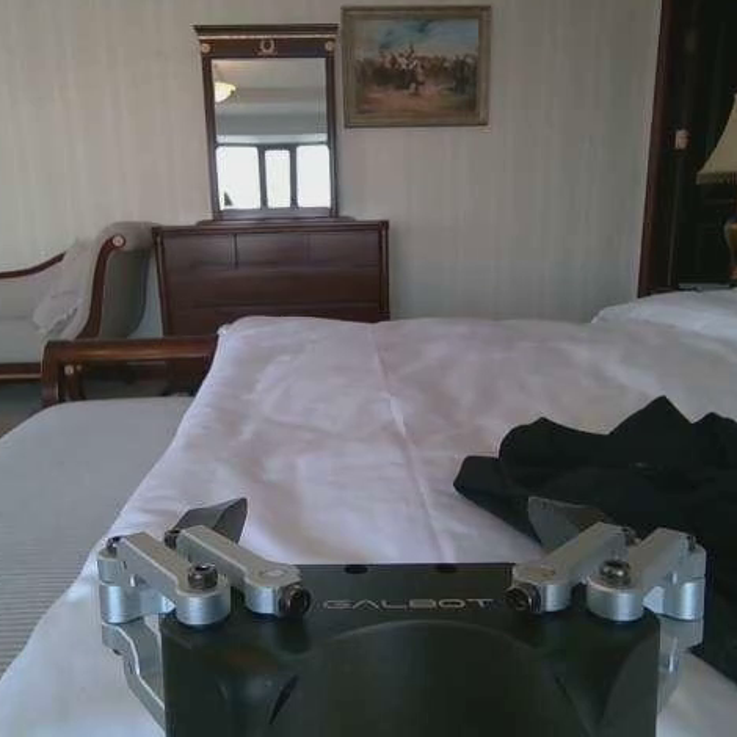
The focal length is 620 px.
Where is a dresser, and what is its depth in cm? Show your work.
Pixel: (225, 273)
Edges: (159, 282), (386, 263)
Apparent size = √((386 − 159)² + (282 − 263)²) = 228 px
Actual size ≈ 109.9 cm
Depth = focal length × actual size ÷ apparent size = 620 × 109.9 ÷ 228 = 298.9 cm
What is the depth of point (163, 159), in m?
3.295
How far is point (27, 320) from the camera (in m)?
3.197
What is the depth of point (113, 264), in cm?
275.6
